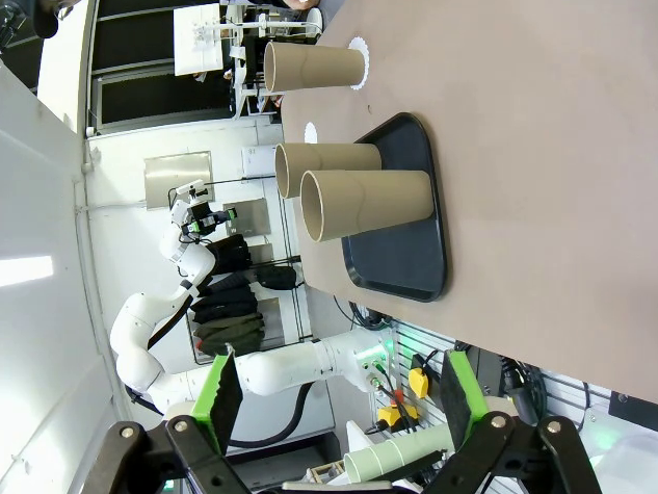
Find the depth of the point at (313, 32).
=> 282.9 cm from the camera.
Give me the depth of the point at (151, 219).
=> It's roughly 387.4 cm from the lens.
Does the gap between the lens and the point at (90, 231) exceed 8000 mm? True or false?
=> False.
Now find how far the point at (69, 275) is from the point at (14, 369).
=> ~145.0 cm
